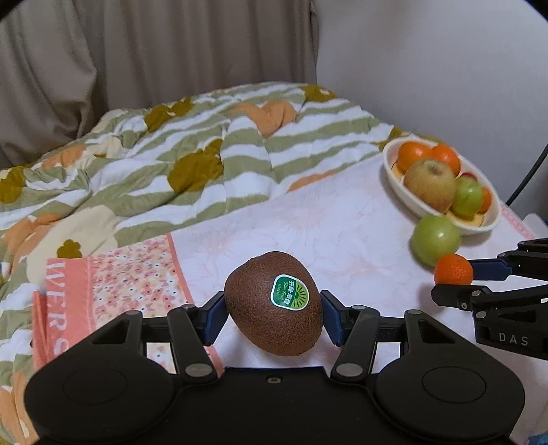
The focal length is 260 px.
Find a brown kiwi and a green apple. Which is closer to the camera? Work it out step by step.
Brown kiwi: pixel (282, 331), depth ≈ 12.3 cm
Green apple: pixel (434, 238), depth ≈ 21.6 cm
Comparison: 12.3 < 21.6
Closer to the camera: brown kiwi
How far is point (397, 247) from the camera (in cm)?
25.8
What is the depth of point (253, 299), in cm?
12.7
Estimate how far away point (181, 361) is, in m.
0.066
